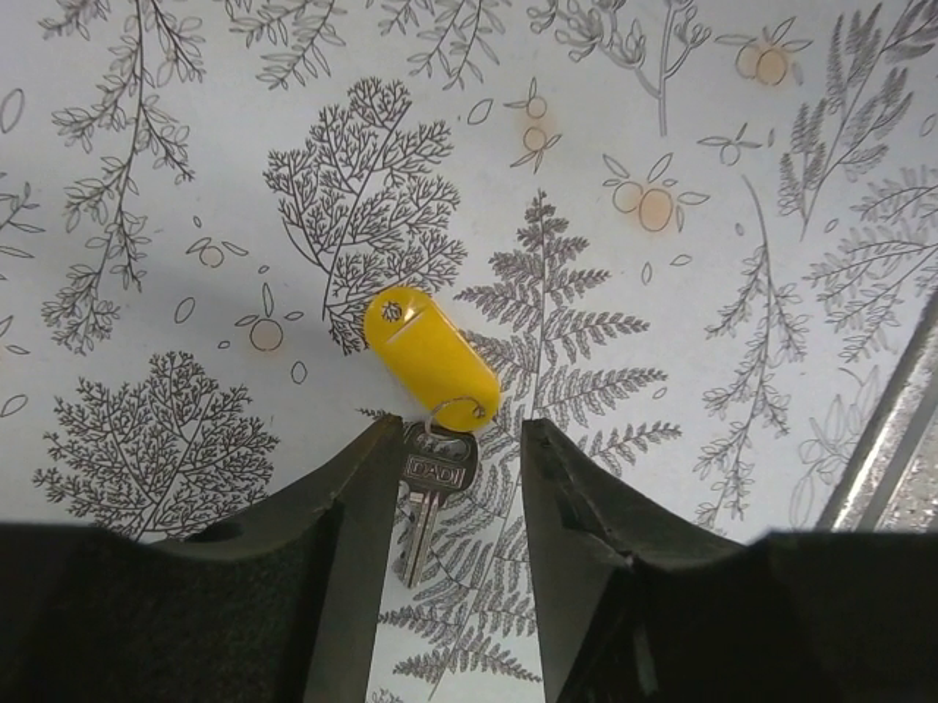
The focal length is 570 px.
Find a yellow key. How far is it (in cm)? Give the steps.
Location: (408, 330)
Endpoints: (378, 296), (487, 422)
Size in the image = √((487 − 378)² + (422 − 296)²) = 167 px
Actual size ≈ 4.8 cm
Distance from the camera = focal length × actual size / size in the image = 570 × 4.8 / 167 = 16.4 cm
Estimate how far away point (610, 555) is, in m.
0.06
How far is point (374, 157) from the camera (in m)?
0.16
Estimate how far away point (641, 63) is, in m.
0.17
